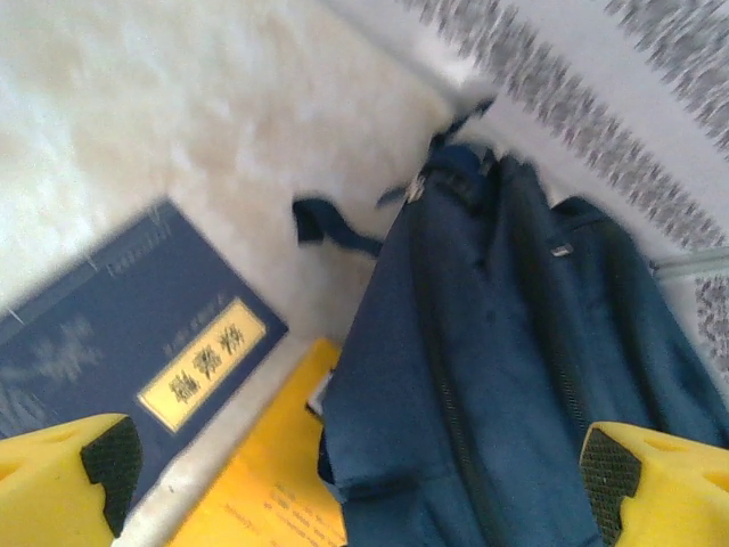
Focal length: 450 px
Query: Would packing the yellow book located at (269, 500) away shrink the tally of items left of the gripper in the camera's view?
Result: yes
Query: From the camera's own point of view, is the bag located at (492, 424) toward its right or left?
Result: right
